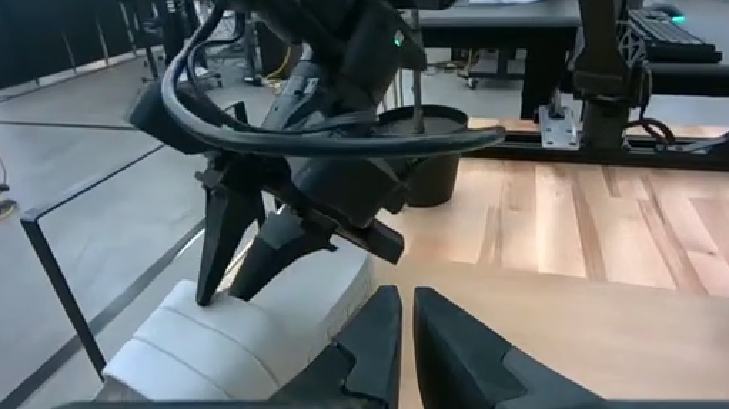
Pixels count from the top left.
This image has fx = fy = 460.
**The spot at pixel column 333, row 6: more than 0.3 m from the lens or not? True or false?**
False

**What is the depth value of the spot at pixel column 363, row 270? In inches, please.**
14.0 in

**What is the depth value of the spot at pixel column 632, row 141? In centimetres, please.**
65.6 cm

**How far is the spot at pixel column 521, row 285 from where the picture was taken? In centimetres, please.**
36.8 cm

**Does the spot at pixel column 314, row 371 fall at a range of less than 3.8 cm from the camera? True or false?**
False

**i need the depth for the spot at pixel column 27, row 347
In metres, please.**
1.608 m

